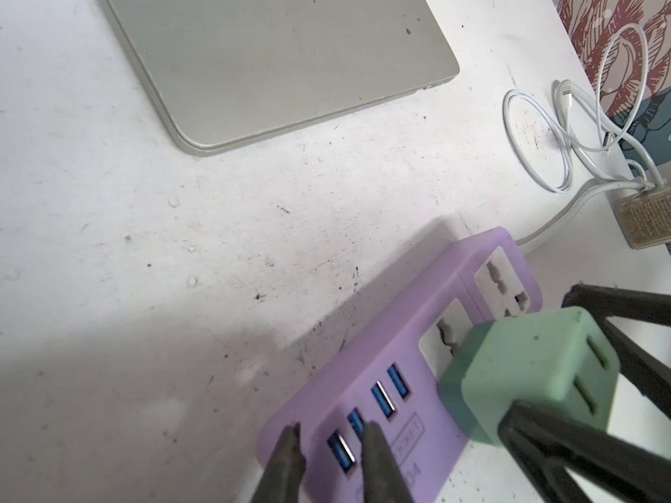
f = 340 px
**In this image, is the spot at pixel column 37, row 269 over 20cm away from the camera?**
no

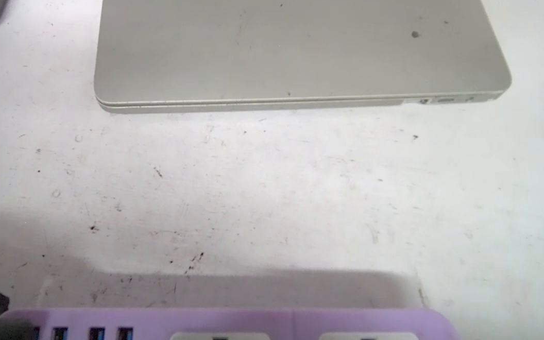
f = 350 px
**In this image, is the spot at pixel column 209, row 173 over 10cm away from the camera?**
yes

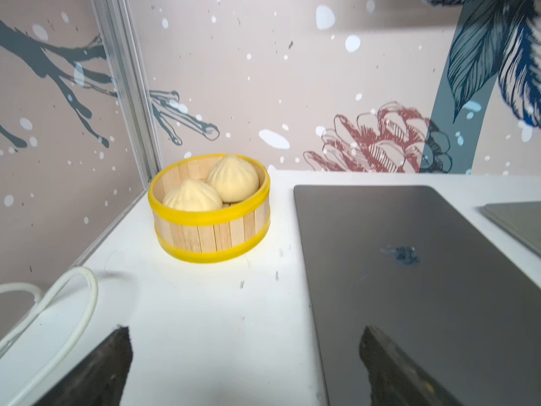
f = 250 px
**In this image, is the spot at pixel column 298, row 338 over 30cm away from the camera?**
no

